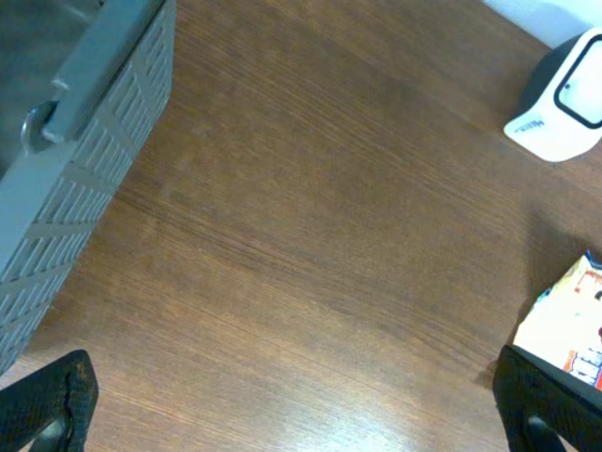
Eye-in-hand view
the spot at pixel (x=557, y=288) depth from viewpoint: 49.2 cm
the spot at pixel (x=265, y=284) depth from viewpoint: 44.3 cm
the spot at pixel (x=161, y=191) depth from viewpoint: 42.4 cm
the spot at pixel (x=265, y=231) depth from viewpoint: 44.5 cm
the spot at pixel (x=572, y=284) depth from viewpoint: 47.1 cm
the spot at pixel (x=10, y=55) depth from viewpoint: 37.2 cm
